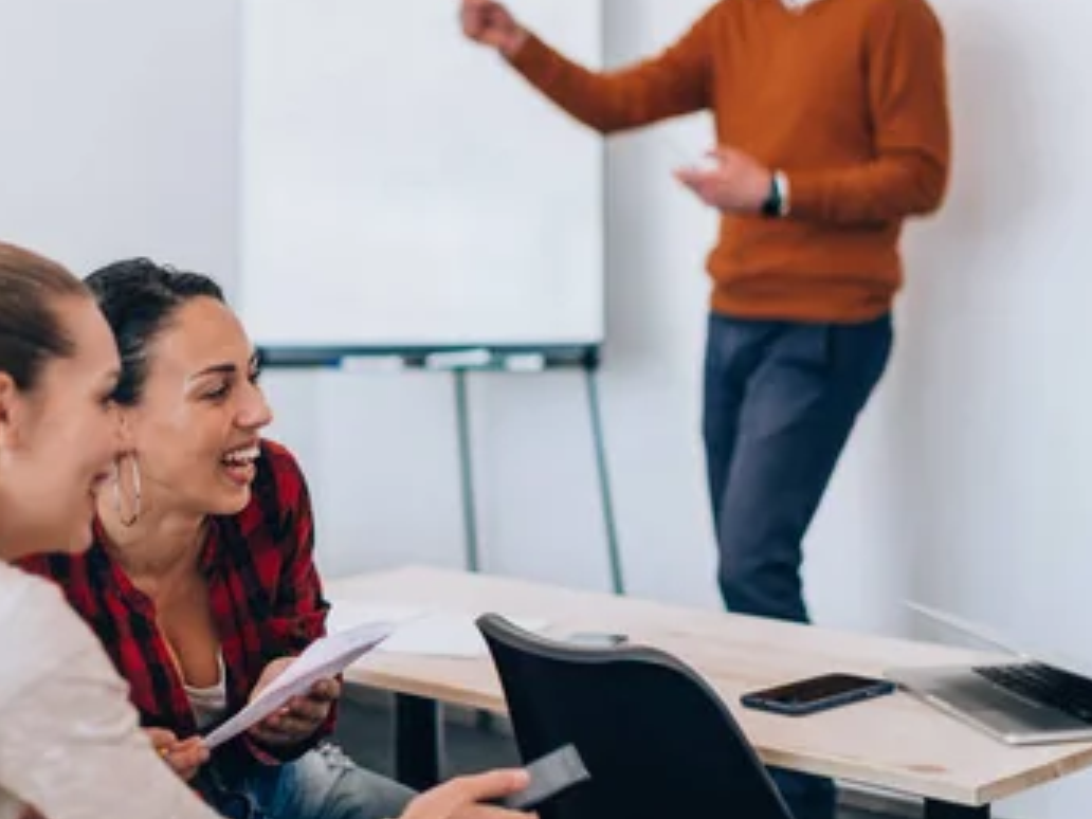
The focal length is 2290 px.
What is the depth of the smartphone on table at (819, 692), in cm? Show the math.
Opposite edges: (750, 709), (884, 679)
Actual span ≈ 15.8 cm
Apparent span = sqrt((884 - 750)^2 + (709 - 679)^2) = 137 px
Distance from the camera = focal length * actual span / apparent span = 2290 * 15.8 / 137 = 264.1 cm
